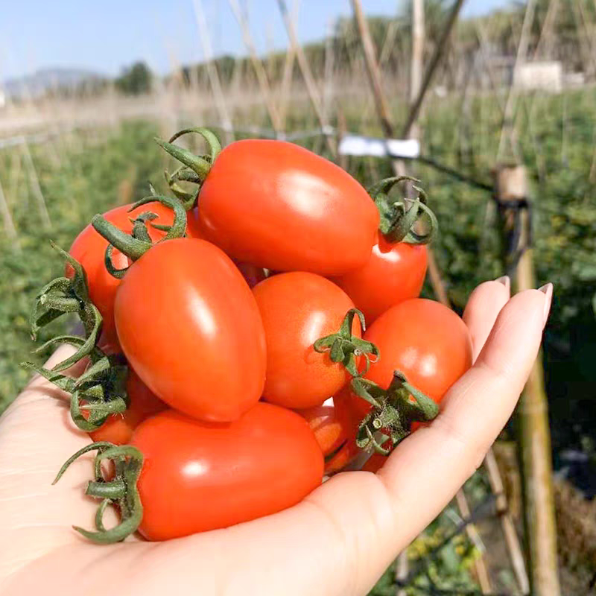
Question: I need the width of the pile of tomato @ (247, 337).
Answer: about 11.7cm

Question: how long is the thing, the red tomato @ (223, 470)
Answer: about 4.6cm

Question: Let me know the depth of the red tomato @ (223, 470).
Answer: about 23.8cm

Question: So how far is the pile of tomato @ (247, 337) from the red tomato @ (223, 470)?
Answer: about 3.3cm

